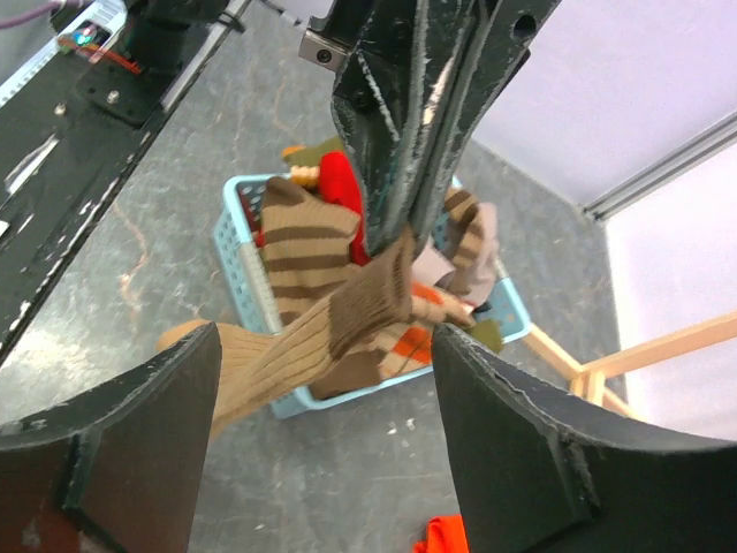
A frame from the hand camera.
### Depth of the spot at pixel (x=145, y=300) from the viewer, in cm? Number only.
42

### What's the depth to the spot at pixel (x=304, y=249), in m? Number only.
0.39

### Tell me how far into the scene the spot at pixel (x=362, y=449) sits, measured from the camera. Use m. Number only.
0.46

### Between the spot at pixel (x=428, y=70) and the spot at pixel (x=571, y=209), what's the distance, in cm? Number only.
82

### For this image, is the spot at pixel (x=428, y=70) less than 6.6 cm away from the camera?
No.

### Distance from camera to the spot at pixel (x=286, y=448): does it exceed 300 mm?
Yes.

